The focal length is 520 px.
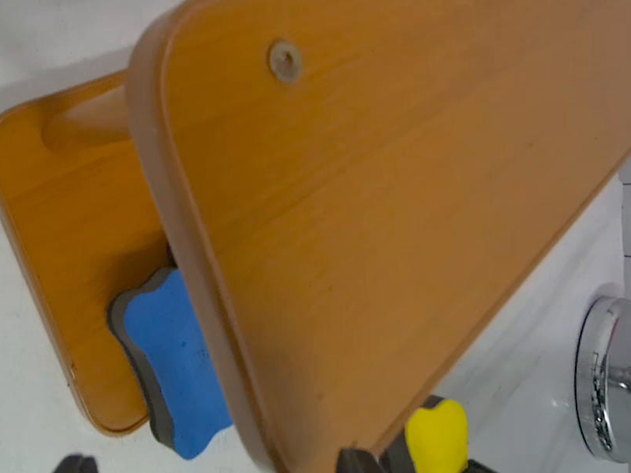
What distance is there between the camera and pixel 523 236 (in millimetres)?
170

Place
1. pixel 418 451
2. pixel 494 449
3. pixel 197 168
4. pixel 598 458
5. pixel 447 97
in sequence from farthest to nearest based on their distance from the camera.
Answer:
pixel 598 458 > pixel 494 449 > pixel 418 451 > pixel 447 97 > pixel 197 168

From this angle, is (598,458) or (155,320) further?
(598,458)

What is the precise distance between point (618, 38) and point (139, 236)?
20.3cm

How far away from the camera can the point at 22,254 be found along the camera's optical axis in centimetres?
18.5

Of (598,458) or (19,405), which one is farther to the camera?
(598,458)

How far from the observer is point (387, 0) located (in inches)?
4.80

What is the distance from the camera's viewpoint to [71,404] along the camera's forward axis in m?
0.211

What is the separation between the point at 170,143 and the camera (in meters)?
0.083

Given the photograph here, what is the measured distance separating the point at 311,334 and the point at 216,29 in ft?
0.189

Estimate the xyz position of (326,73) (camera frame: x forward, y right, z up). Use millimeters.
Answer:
(108, 2, 32)

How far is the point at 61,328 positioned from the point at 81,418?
41mm

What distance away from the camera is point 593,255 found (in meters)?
0.607

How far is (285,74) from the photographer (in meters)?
0.100

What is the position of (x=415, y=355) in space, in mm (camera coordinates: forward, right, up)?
(132, 21, -25)

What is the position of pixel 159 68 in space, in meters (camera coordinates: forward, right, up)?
(0.080, -0.025, 0.026)

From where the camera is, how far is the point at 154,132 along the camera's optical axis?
0.081 metres

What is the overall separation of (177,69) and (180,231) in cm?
2.6

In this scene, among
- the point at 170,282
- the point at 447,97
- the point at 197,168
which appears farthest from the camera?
the point at 170,282

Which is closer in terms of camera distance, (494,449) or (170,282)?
(170,282)

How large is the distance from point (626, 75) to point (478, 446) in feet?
0.986

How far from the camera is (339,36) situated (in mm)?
111

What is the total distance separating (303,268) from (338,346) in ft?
0.059
